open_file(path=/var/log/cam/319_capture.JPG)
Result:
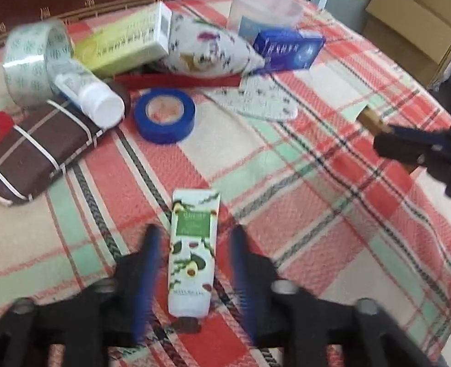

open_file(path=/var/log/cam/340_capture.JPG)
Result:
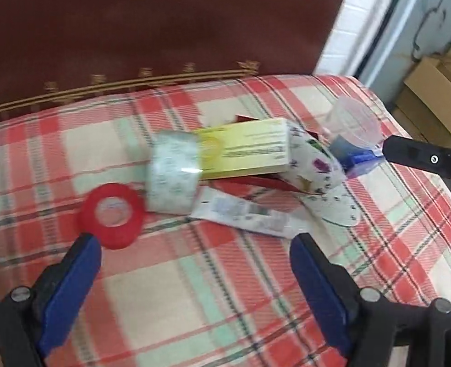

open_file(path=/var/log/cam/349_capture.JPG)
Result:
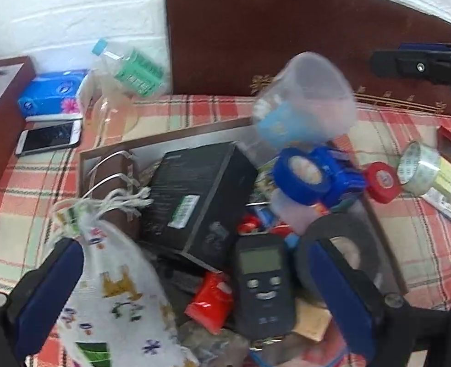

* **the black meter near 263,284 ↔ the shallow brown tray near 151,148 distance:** 0.201 m
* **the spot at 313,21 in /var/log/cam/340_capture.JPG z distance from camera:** 0.430 m
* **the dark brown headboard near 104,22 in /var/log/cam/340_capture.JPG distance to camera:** 0.278 m
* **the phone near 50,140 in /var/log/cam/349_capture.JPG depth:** 0.430 m
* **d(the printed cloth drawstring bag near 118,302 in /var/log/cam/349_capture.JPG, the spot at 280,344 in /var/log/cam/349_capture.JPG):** 0.134 m
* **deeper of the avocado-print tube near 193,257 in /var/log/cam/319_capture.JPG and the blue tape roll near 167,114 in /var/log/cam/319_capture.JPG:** the blue tape roll
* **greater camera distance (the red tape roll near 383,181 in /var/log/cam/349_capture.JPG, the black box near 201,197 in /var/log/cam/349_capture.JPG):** the red tape roll
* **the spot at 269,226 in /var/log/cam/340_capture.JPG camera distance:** 0.318 m
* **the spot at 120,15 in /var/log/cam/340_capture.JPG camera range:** 0.280 m
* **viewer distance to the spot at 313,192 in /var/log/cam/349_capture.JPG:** 0.238 m
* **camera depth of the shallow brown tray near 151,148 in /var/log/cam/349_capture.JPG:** 0.320 m
